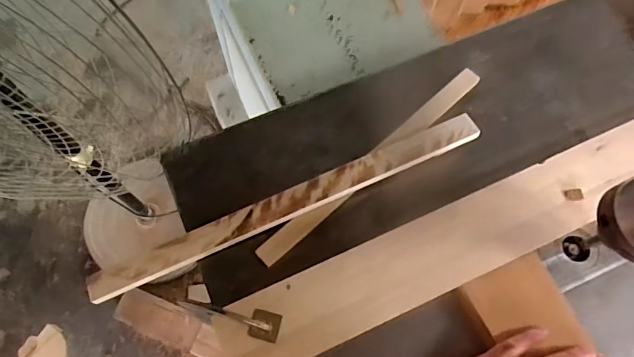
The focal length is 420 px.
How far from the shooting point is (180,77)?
5.552 ft

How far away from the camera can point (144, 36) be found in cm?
175.9

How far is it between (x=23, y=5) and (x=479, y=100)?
5.247 ft

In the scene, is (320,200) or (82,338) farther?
(82,338)

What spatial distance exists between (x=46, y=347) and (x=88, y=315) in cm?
26.0

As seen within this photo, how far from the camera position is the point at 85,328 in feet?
4.178

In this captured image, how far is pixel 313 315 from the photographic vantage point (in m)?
0.429

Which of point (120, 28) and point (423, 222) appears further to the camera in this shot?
point (120, 28)

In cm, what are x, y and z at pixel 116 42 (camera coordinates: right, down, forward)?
(-80.1, -53.9, 166.4)

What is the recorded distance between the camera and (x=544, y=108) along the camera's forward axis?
56.4 cm

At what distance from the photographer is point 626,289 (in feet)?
1.541

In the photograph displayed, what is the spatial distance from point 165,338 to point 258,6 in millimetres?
986

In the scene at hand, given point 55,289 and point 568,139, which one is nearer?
point 568,139

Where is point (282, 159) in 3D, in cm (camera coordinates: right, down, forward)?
(-4.6, -2.3, 54.5)

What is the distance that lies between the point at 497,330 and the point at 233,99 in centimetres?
119.6

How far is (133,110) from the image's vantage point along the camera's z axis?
1589mm

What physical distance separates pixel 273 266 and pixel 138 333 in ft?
3.458

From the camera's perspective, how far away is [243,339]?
408mm

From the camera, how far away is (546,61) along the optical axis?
0.591 meters

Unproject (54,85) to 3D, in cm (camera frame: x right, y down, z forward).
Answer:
(-103.6, -36.5, 161.3)

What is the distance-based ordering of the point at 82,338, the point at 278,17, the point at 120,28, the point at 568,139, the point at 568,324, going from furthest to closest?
the point at 120,28 → the point at 82,338 → the point at 278,17 → the point at 568,139 → the point at 568,324

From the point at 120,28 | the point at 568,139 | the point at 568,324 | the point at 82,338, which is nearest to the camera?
the point at 568,324

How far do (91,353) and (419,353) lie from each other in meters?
1.234
